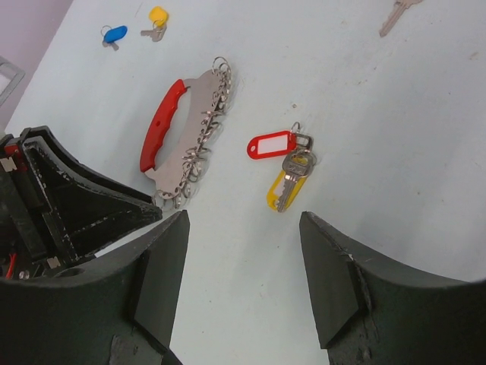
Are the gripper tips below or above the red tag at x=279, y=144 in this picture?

Below

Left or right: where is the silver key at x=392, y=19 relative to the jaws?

right

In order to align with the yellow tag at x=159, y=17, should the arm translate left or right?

left

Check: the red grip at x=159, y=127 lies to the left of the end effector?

Yes

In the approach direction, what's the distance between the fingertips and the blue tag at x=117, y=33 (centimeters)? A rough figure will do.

38

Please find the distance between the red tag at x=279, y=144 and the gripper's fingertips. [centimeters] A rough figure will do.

13

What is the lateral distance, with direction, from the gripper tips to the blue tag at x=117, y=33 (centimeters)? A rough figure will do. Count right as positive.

-20

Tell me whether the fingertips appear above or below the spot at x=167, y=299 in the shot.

Above

